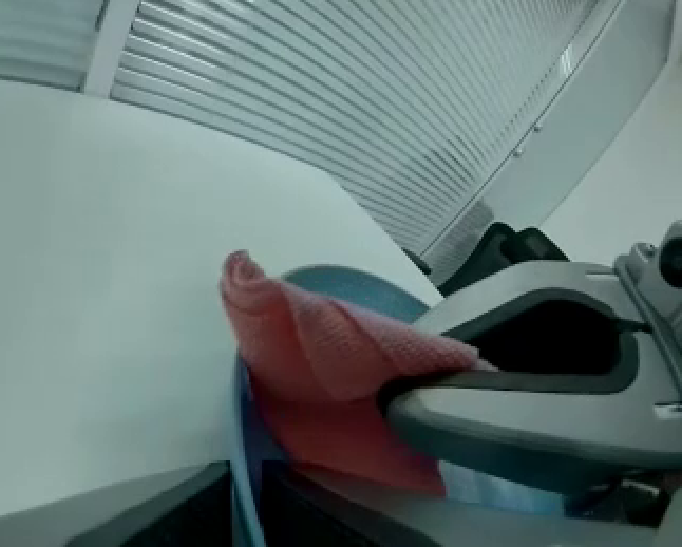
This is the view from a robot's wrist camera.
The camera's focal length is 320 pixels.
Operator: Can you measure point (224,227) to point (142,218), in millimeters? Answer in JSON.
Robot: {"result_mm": 68}
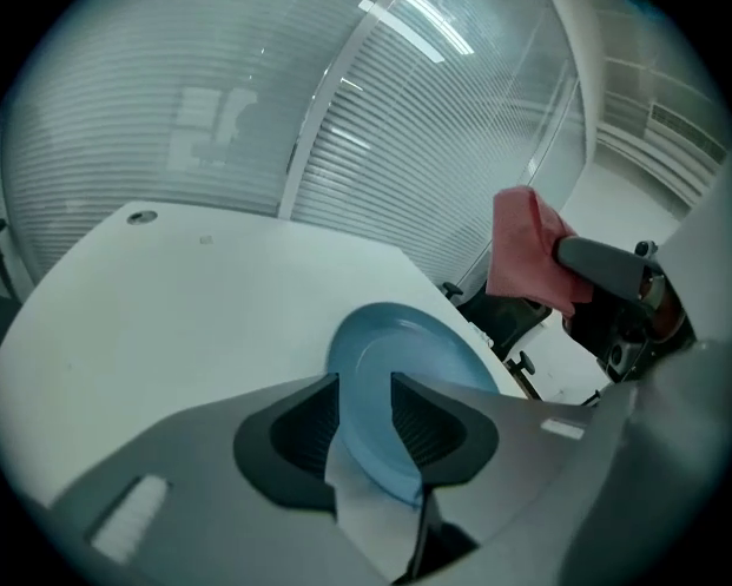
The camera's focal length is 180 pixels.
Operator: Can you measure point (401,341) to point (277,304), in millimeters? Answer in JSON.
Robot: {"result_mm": 178}
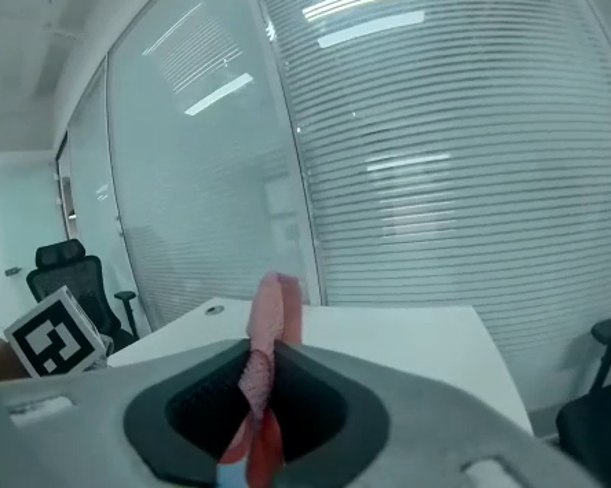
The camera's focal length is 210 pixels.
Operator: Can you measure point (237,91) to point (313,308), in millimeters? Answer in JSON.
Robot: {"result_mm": 700}
